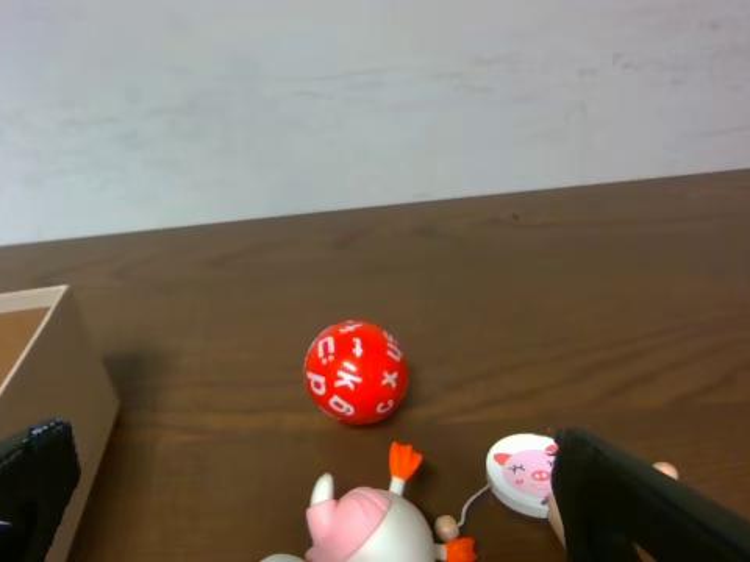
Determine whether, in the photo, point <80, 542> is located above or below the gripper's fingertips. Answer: Below.
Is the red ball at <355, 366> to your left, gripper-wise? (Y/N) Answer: N.
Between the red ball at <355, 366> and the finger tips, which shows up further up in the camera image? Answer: The red ball at <355, 366>.
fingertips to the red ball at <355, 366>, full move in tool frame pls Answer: Right: 2.5 centimetres, down: 9.1 centimetres, forward: 16.6 centimetres.
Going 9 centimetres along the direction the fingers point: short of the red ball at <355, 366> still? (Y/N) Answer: Y.
